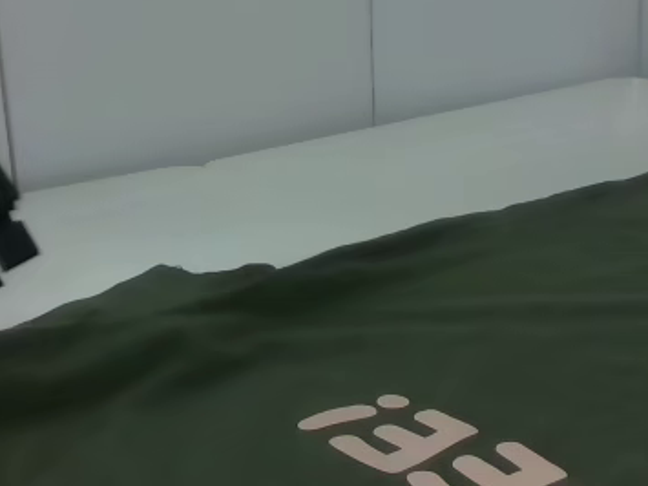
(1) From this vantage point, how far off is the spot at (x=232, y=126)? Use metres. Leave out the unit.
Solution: 1.037
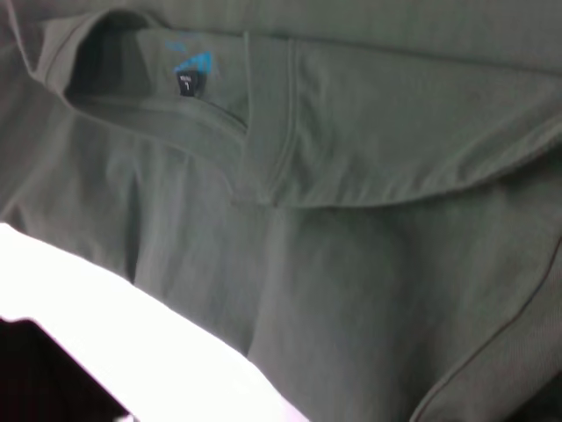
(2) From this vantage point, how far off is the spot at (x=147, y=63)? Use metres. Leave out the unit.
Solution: 0.352
